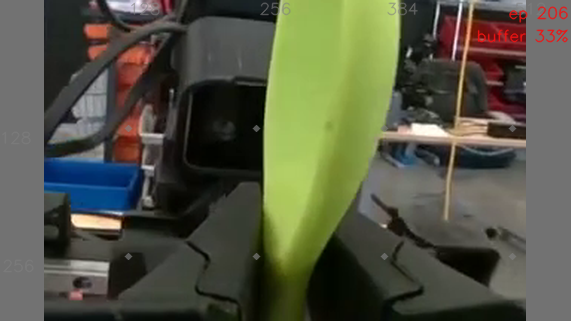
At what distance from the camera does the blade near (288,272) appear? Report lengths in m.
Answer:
0.077 metres
